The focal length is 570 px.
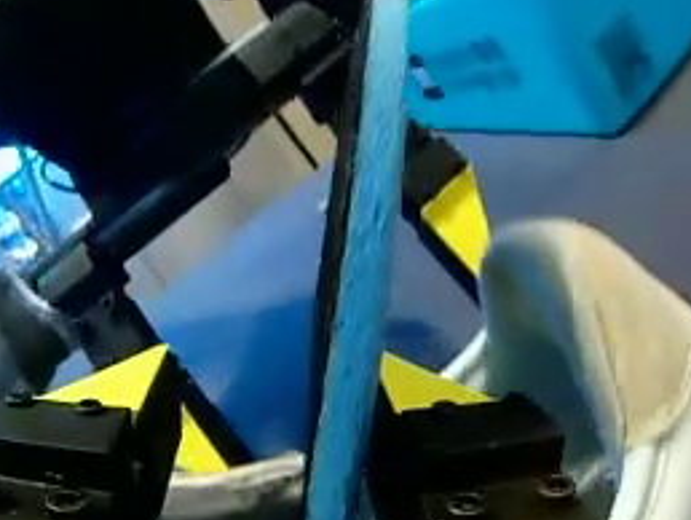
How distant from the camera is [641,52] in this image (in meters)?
0.340

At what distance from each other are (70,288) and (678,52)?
41.7 centimetres

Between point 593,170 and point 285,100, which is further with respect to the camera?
point 593,170

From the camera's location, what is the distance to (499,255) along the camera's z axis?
0.359 feet

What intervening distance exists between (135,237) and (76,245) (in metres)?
0.021

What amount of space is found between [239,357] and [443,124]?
33.9 centimetres

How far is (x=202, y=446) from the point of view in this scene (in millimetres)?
164

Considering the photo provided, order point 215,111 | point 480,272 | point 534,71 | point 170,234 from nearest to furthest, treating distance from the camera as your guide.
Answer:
point 480,272 → point 215,111 → point 534,71 → point 170,234

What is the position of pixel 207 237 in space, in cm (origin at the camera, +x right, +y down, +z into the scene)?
(-47.2, -7.3, 190.5)

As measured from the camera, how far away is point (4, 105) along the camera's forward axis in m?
0.141

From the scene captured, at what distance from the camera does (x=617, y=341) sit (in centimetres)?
8.3

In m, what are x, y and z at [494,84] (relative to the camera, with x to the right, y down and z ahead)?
(0.128, -0.142, 0.449)

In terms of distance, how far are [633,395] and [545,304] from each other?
26mm

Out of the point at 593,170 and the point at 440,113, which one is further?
the point at 440,113

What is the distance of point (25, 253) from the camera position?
6.436 ft

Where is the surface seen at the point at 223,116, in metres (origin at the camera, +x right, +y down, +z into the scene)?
(-0.037, -0.043, 0.165)

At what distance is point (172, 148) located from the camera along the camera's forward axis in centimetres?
16.9

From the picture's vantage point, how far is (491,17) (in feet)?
1.233

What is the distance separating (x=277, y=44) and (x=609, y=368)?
132mm

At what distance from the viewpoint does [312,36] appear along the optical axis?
0.531 feet

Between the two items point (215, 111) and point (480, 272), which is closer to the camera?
point (480, 272)

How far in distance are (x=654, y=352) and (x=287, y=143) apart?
1886 mm

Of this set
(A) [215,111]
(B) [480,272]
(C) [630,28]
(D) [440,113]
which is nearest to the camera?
(B) [480,272]
